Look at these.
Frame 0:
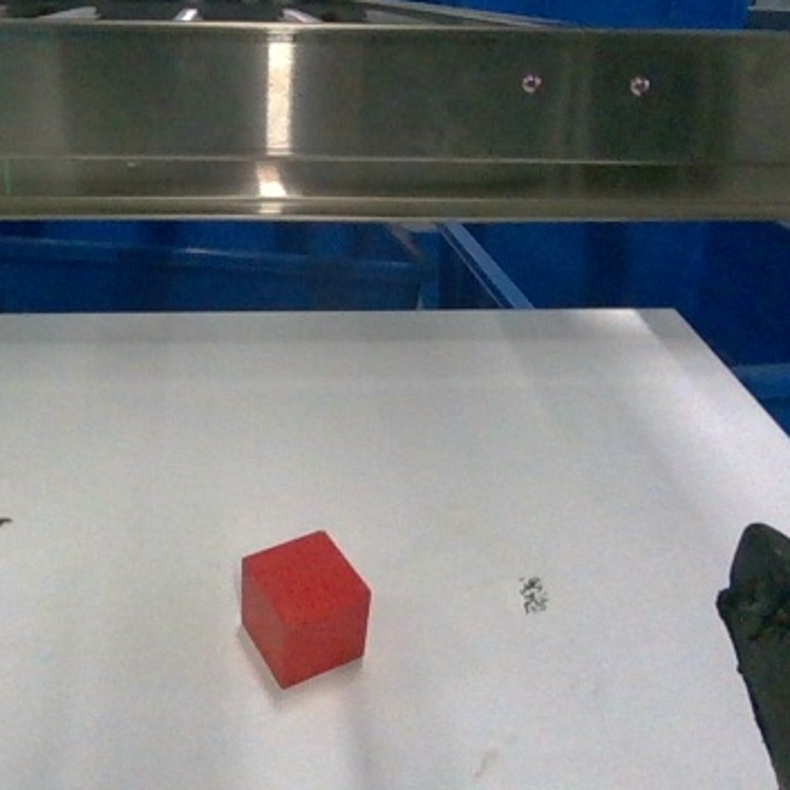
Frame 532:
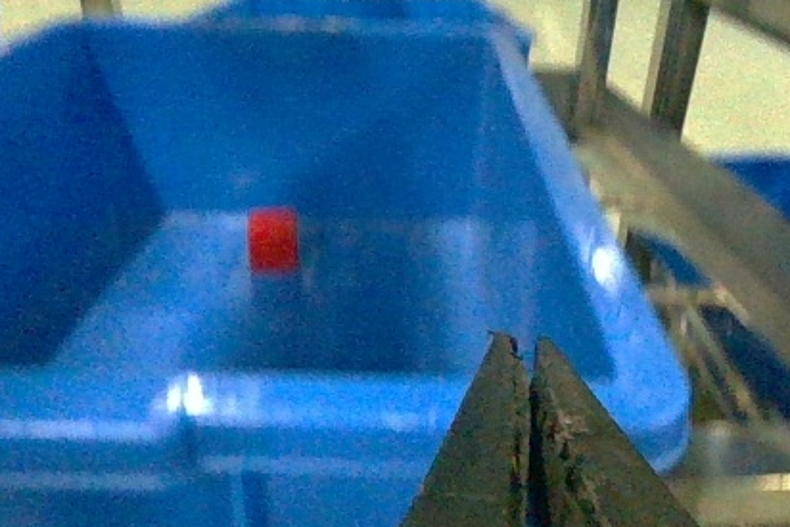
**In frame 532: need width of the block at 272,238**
3.6 centimeters

